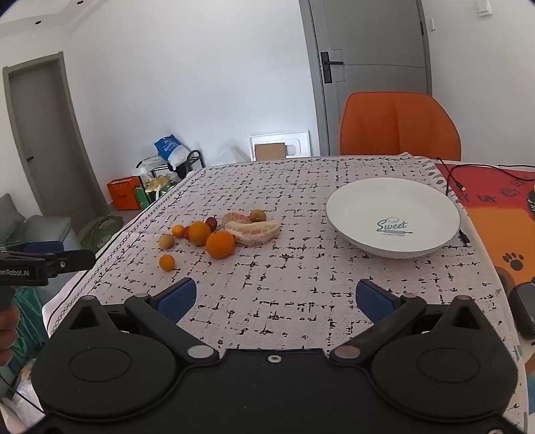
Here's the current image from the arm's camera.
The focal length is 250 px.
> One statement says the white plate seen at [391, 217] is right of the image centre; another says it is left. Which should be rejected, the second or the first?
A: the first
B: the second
B
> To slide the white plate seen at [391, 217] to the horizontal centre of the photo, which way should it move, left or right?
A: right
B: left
B
